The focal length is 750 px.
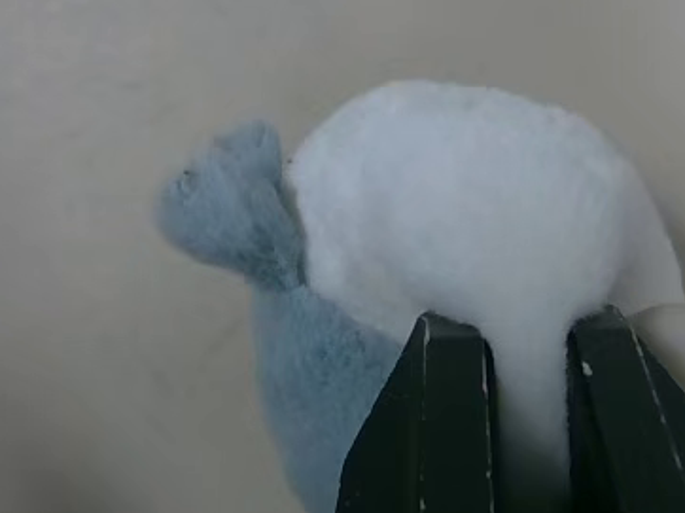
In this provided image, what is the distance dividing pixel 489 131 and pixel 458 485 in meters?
0.04

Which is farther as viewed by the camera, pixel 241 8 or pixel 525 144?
pixel 241 8

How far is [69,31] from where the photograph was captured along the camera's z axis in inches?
6.46

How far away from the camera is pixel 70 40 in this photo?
163mm

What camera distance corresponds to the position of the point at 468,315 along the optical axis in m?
0.08

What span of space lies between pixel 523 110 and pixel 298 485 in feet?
0.21

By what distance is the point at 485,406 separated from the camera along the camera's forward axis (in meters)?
0.07

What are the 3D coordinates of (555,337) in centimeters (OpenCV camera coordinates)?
(2.3, 0.9, 8.0)

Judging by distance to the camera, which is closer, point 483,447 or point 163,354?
point 483,447

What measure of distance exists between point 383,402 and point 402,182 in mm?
31

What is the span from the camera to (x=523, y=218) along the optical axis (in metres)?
0.09

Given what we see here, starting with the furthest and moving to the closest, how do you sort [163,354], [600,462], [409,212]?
[163,354]
[409,212]
[600,462]

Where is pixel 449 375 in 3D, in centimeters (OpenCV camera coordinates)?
(1.1, 1.2, 7.4)

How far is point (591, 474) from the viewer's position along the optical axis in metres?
0.07

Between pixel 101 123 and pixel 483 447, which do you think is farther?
pixel 101 123

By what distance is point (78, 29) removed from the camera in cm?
16.4

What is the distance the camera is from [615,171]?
0.09m

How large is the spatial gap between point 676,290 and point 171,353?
88 mm

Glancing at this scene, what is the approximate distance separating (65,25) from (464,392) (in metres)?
0.13

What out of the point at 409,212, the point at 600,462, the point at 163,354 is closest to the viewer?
the point at 600,462

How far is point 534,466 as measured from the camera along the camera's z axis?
76mm

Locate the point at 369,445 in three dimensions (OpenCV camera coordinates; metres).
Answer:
(0.003, 0.017, 0.069)
